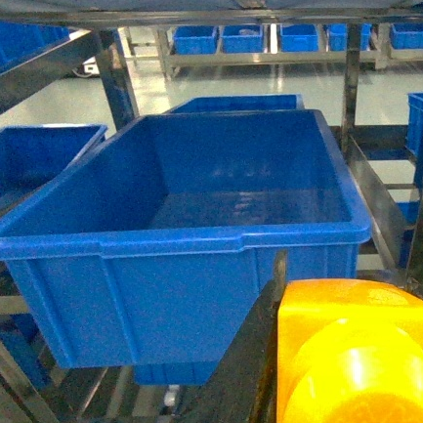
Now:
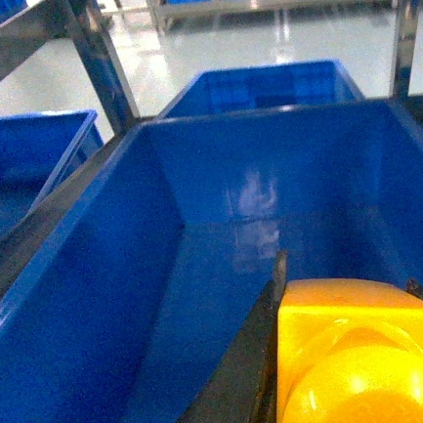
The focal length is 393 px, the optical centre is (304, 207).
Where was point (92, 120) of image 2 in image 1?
[103, 132]
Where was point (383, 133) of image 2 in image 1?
[312, 133]
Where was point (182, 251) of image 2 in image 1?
[163, 209]
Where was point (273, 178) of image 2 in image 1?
[234, 162]
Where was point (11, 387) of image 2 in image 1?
[60, 214]
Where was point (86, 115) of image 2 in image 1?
[98, 128]
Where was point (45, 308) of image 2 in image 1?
[79, 187]
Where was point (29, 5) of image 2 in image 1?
[71, 38]
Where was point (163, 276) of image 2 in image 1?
[148, 218]
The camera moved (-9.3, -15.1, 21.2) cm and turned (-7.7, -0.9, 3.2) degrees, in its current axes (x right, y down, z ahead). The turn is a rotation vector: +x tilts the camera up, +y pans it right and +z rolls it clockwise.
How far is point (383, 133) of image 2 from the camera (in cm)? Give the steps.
Match in image 1: (312, 133)
Lens distortion: small
With the camera's turn undone = (312, 133) rotated by (7.7, 0.9, -3.2) degrees = (313, 76)
Shift in x = 313 - 383 = -70 px
Pixels from centre = 313 - 304 = 9 px
Depth = (focal length * move right - pixels from centre * move ahead) / shift = (393 * (-9.3) - 9 * 21.2) / (-70) = (-3654.9 - 190.8) / (-70) = -3845.7 / (-70) = 54.9 cm
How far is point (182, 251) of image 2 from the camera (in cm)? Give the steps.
Match in image 1: (163, 209)
Lens distortion: small
With the camera's turn undone = (163, 209) rotated by (7.7, 0.9, -3.2) degrees = (168, 164)
Shift in y = 164 - 251 = -87 px
Pixels from centre = 164 - 207 = -43 px
Depth = (focal length * move down - pixels from centre * move ahead) / shift = (393 * (-15.1) - (-43) * 21.2) / (-87) = (-5934.3 - (-911.6)) / (-87) = -5022.7 / (-87) = 57.7 cm
